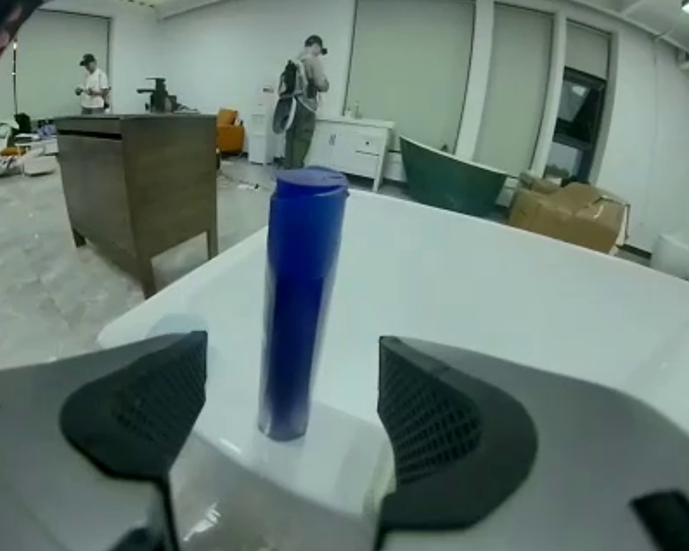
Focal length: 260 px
Q1. How far off is the surface at (101, 297) from the surface at (262, 52)?
A1. They're about 13.1 feet apart.

Q2. How far away from the viewer does the surface at (113, 286) sit?
A2. Roughly 3.1 feet.

Q3. Is the surface at (101, 297) less than 2 feet from the camera? Return a boolean.
A3. False

Q4. Depth reading at the surface at (262, 52)?
A4. It's 9.4 feet away.

Q5. So how far away from us is the surface at (487, 85) in this picture?
A5. Around 8.2 feet.

Q6. Looking at this photo, what's the depth of the surface at (418, 9)?
A6. Roughly 7.2 feet.

Q7. need distance the surface at (113, 286) to the surface at (132, 21)
A7. Estimated: 18.1 feet.

Q8. Between the surface at (487, 85) and the surface at (418, 9), what's the distance?
A8. Roughly 4.2 feet in a straight line.

